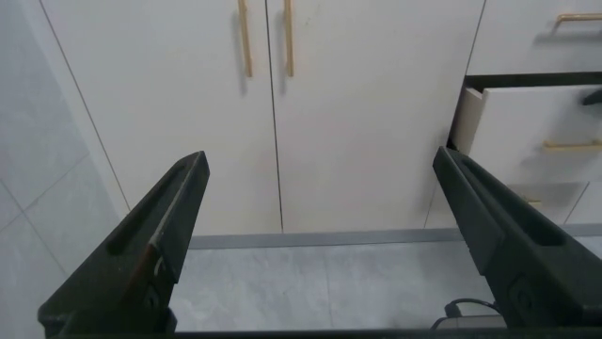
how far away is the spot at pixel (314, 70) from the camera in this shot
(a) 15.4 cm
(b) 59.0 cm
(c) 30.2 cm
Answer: (b) 59.0 cm
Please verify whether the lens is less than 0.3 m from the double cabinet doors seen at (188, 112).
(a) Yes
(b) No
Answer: (b) No
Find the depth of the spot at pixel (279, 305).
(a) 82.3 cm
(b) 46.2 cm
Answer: (a) 82.3 cm
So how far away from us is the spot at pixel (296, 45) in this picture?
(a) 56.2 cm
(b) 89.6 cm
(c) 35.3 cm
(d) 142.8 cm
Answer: (a) 56.2 cm
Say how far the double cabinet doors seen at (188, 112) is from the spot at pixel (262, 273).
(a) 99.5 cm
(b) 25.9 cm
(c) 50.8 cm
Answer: (c) 50.8 cm
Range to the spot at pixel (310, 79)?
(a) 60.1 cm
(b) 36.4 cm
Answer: (a) 60.1 cm
